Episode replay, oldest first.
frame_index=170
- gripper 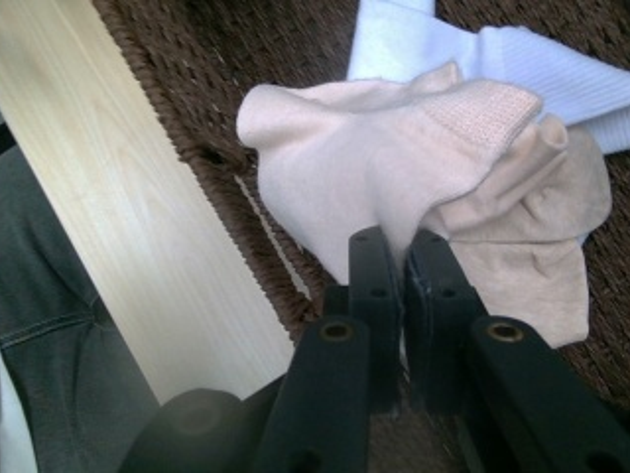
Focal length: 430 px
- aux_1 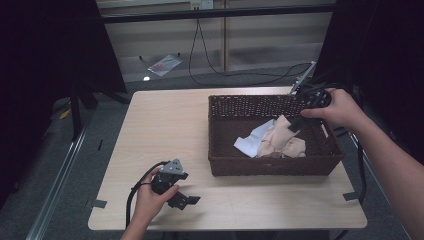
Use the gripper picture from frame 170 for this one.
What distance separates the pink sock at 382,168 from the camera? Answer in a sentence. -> Measured from the camera, the pink sock at 382,168 is 125 mm away.
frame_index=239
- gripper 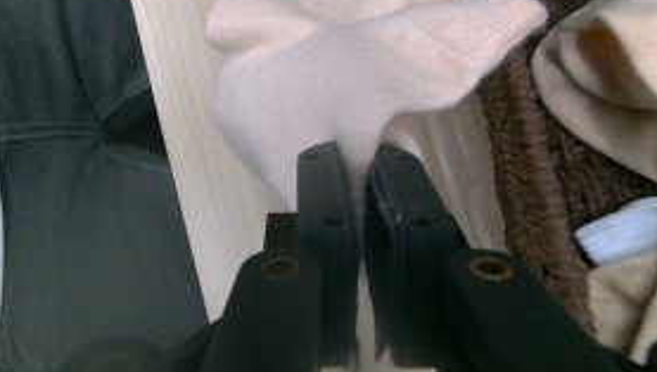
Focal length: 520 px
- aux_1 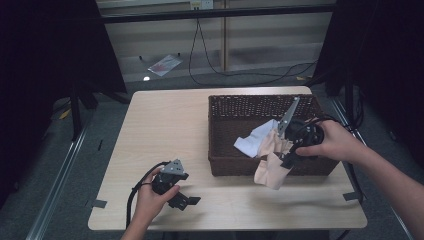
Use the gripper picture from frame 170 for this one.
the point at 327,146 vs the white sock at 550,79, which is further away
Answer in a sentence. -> Of the point at 327,146 and the white sock at 550,79, the more distant from the viewpoint is the white sock at 550,79.
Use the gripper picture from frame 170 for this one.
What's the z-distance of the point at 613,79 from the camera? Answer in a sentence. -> The camera is separated from the point at 613,79 by 215 mm.
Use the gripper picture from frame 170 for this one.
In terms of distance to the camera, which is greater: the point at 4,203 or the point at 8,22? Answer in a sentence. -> Between the point at 8,22 and the point at 4,203, the one that lies farther from the camera is the point at 4,203.
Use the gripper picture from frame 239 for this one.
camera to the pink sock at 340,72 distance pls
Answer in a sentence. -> The pink sock at 340,72 sits 133 mm from the camera.
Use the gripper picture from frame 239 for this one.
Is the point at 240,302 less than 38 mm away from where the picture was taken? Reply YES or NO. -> NO
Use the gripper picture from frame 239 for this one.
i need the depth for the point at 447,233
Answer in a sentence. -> The point at 447,233 is at a depth of 80 mm.
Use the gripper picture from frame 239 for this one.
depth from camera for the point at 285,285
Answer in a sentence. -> The point at 285,285 lies at roughly 69 mm from the camera.
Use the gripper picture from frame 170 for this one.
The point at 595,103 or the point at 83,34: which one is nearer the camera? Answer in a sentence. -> Of the point at 595,103 and the point at 83,34, nearest the camera position is the point at 595,103.
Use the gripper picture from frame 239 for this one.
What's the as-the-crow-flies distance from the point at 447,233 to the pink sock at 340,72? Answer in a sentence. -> Going straight from the point at 447,233 to the pink sock at 340,72 covers 66 mm.
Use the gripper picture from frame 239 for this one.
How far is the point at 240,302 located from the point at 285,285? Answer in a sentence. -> In the real scene, the point at 240,302 and the point at 285,285 are separated by 7 mm, point to point.
